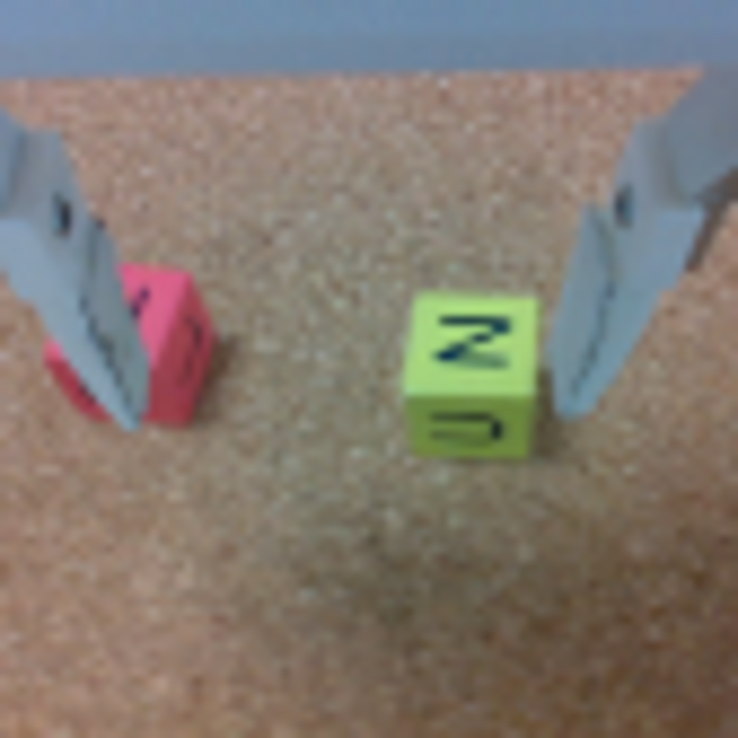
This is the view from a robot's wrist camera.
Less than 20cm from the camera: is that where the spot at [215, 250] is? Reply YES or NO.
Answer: NO.
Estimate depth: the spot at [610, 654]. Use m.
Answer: Depth: 0.235m.
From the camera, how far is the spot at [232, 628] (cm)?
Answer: Roughly 24.9cm from the viewpoint.
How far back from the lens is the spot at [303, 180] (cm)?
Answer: About 33.9cm.
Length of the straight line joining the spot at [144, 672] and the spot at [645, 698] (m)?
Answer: I'd say 0.128m.
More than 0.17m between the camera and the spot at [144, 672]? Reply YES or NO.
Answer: YES.
